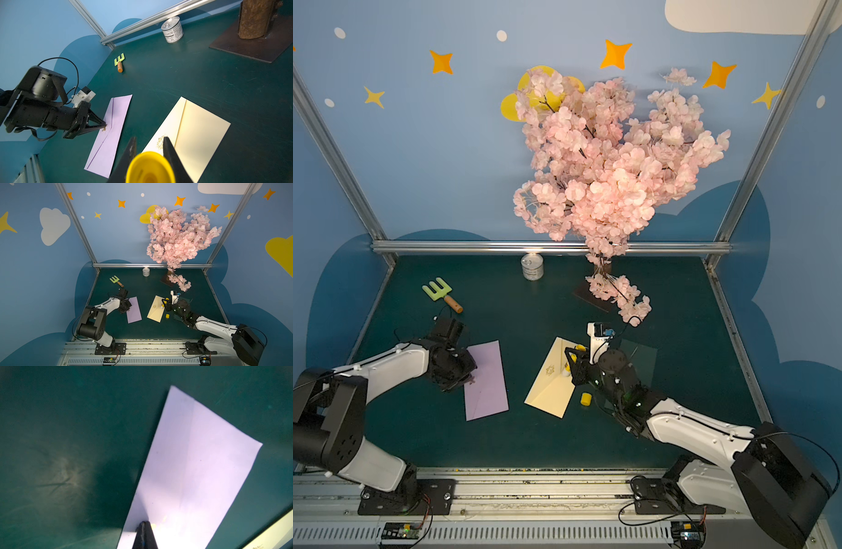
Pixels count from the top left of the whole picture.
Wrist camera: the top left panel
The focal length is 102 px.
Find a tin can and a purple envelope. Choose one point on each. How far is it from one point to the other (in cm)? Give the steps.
Tin can: at (172, 30), depth ≈ 40.8 cm
Purple envelope: at (114, 127), depth ≈ 33.7 cm
Gap in the image plane ≈ 39.4 cm
Depth gap = 40.8 − 33.7 = 7.1 cm
Straight-line distance = √(gap in the image plane² + depth gap²) = √(39.4² + 7.1²) = 40.0 cm
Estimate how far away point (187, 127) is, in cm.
22.7
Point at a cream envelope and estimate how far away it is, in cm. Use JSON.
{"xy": [198, 130], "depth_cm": 21.4}
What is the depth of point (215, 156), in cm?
17.9
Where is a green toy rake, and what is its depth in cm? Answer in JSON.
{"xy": [120, 62], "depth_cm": 56.7}
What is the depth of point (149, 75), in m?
0.399
